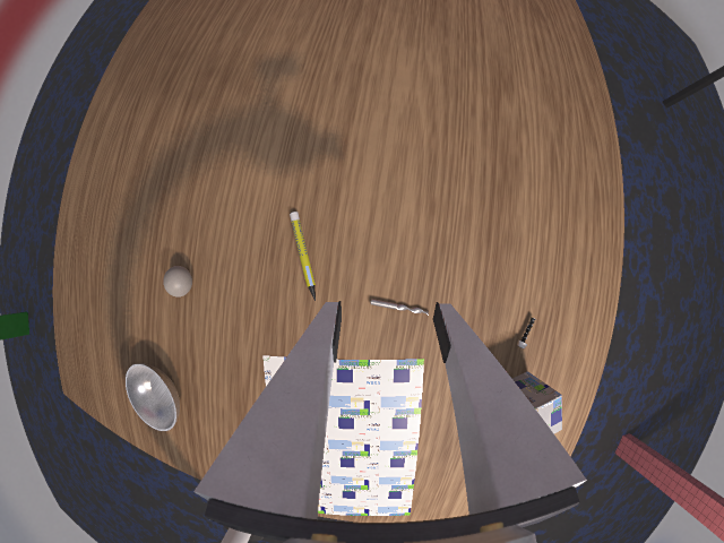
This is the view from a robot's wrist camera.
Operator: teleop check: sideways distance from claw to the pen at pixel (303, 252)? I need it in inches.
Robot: 3.4 left
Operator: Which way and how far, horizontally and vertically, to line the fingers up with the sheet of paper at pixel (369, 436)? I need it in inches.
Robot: 0.2 left, then 11.4 down
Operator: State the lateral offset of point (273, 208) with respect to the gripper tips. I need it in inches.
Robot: 5.2 left
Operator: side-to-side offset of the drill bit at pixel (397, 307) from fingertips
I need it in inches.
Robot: 1.0 right
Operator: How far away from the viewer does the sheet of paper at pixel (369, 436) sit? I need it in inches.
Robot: 13.5
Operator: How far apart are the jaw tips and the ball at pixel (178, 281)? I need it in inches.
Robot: 12.3
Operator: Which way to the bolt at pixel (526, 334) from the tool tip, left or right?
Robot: right
